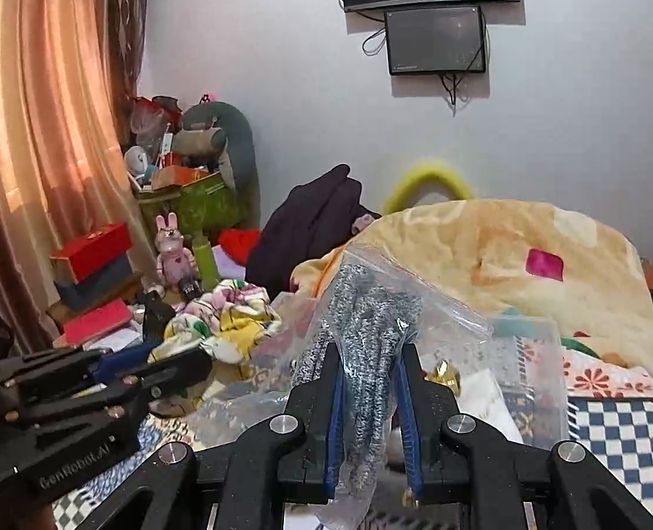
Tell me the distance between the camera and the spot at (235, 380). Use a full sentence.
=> The photo places the spot at (235, 380) at a depth of 7.0in.
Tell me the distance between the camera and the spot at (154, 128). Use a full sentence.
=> The photo places the spot at (154, 128) at a depth of 69.5in.
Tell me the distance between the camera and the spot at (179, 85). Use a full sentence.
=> The photo places the spot at (179, 85) at a depth of 71.6in.
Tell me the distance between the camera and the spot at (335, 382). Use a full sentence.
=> The photo places the spot at (335, 382) at a depth of 3.8in.
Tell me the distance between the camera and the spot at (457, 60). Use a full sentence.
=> The photo places the spot at (457, 60) at a depth of 46.1in.
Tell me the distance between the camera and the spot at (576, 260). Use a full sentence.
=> The photo places the spot at (576, 260) at a depth of 24.8in.
